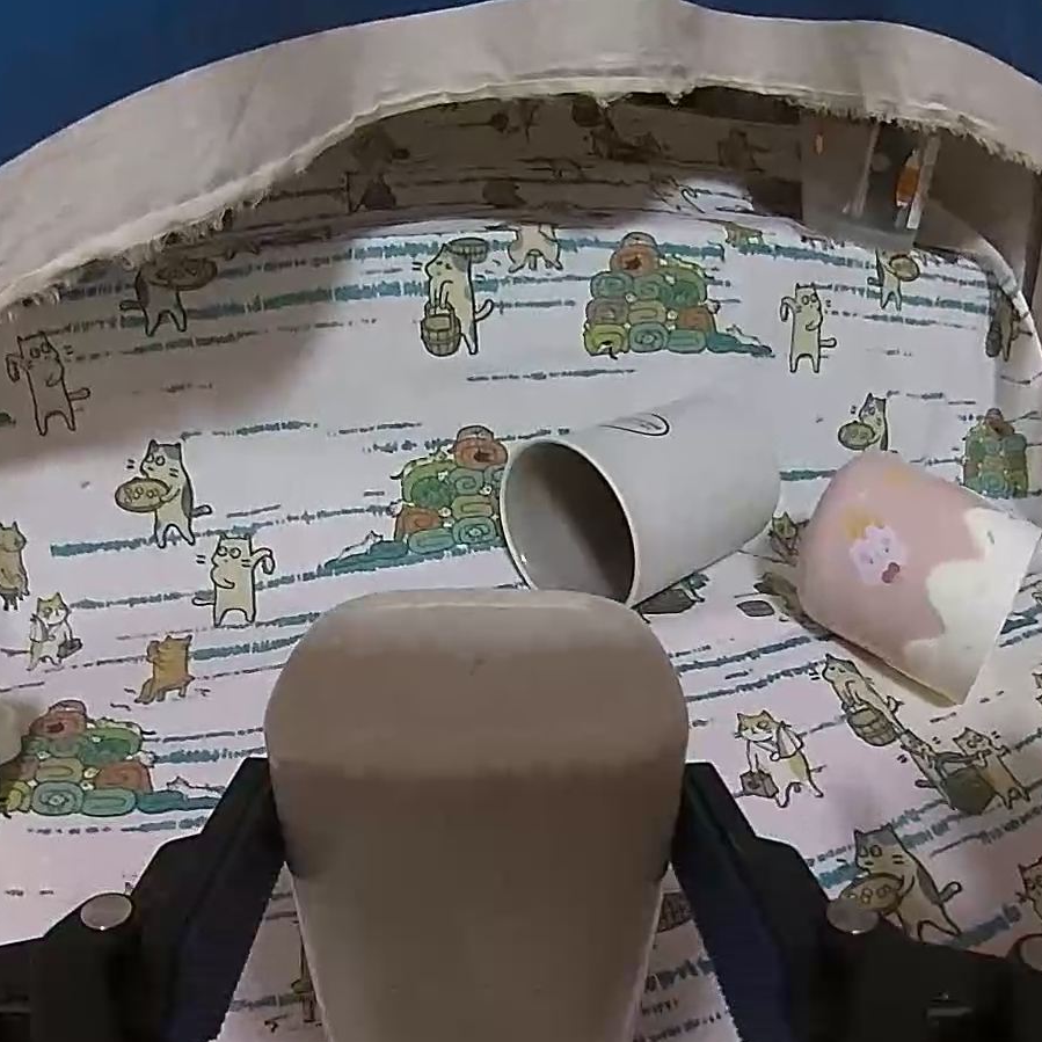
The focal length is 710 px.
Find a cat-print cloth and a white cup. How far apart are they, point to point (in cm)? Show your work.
Cat-print cloth: pixel (104, 511), depth ≈ 31.1 cm
White cup: pixel (646, 470), depth ≈ 26.4 cm
Offset across the image ≈ 24.4 cm
Depth offset = 31.1 - 26.4 = 4.7 cm
Distance = sqrt(offset across the image^2 + depth offset^2) = sqrt(24.4^2 + 4.7^2) = 24.8 cm
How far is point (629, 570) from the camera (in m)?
0.319
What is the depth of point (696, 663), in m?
0.280
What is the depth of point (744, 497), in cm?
29.6
